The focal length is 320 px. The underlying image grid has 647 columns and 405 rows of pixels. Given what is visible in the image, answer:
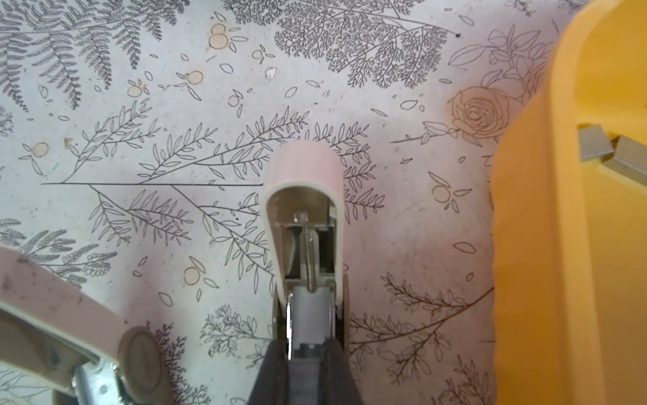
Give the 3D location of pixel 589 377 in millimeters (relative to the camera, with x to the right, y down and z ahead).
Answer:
(55, 34, 72)

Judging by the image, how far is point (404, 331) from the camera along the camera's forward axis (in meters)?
0.135

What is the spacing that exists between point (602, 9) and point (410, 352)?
0.123 m

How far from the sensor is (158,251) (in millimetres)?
144

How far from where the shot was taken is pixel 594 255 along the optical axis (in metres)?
0.135

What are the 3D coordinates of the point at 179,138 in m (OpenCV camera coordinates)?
(-0.074, -0.031, 0.156)

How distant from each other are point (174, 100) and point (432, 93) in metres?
0.134

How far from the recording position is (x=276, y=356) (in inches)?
3.40

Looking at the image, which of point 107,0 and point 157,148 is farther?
point 107,0

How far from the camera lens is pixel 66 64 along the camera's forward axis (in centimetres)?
16.9

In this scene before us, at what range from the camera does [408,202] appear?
146mm

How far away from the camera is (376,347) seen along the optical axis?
13.4cm

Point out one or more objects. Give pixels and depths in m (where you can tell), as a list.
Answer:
- staple strip [302, 397]: 0.088 m
- yellow tray [545, 246]
- open stapler [304, 170]

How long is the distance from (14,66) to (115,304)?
0.149m

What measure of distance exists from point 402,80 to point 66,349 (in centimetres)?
17.5

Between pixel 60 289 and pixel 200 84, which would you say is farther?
pixel 200 84

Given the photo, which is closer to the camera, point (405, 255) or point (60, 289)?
point (60, 289)

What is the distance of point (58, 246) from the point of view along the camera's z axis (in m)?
0.146
